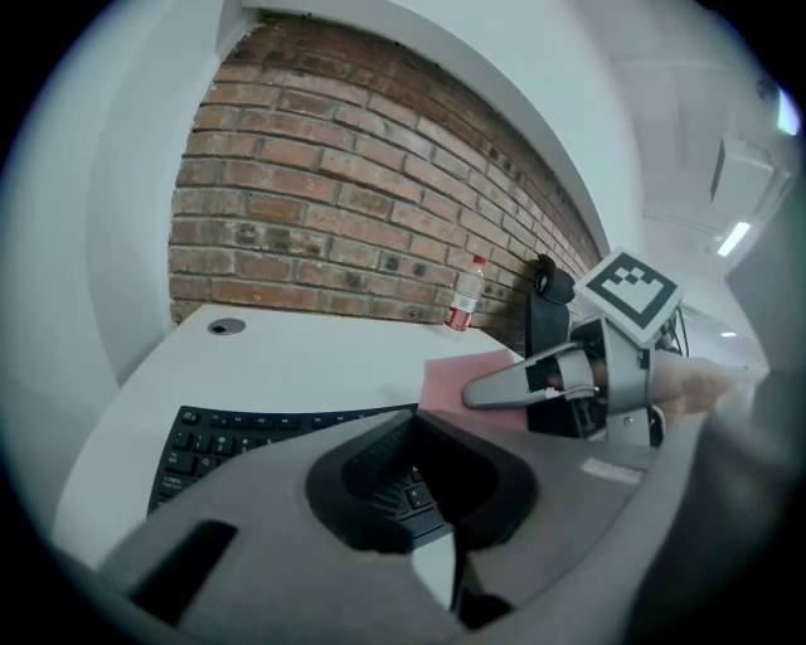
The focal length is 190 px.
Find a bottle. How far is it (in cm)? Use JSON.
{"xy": [471, 281], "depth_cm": 44.7}
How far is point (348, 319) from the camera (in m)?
0.44
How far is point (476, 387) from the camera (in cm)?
15.2
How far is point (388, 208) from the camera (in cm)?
39.5
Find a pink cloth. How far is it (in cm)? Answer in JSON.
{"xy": [446, 374], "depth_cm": 18.5}
